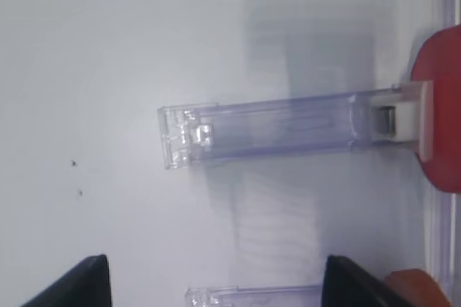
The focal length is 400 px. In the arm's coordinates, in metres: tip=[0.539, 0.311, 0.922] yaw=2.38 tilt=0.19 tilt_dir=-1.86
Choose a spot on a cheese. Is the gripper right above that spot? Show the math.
Cheese: at (418, 295)
Where the gripper would land: (233, 177)
Error right in the picture ≈ 0.095 m
Error up in the picture ≈ -0.048 m
Picture right, in the arm's axes = (cos(yaw), sin(yaw)) = (cos(2.38), sin(2.38)) = (-0.724, 0.690)
Picture up, in the arm's axes = (-sin(yaw), cos(yaw)) = (-0.690, -0.724)
Move = error right × picture right + error up × picture up = 0.095 × (-0.724, 0.690) + (-0.048) × (-0.690, -0.724) = (-0.036, 0.100) m
Target = tip + move = (0.539, 0.311) + (-0.036, 0.100) = (0.503, 0.411) m
Distance to move = √((-0.036)² + 0.100²) = 0.106 m
Lined up (within 0.02 m)? 0.106 ≥ 0.02, so no
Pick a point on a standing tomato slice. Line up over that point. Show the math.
Standing tomato slice: at (447, 115)
Where the gripper would land: (233, 177)
Error right in the picture ≈ 0.100 m
Error up in the picture ≈ 0.041 m
Picture right, in the arm's axes = (cos(yaw), sin(yaw)) = (cos(2.38), sin(2.38)) = (-0.724, 0.690)
Picture up, in the arm's axes = (-sin(yaw), cos(yaw)) = (-0.690, -0.724)
Move = error right × picture right + error up × picture up = 0.100 × (-0.724, 0.690) + 0.041 × (-0.690, -0.724) = (-0.101, 0.039) m
Target = tip + move = (0.539, 0.311) + (-0.101, 0.039) = (0.438, 0.350) m
Distance to move = √((-0.101)² + 0.039²) = 0.108 m
Lined up to begin with (within 0.02 m)? 0.108 ≥ 0.02, so no
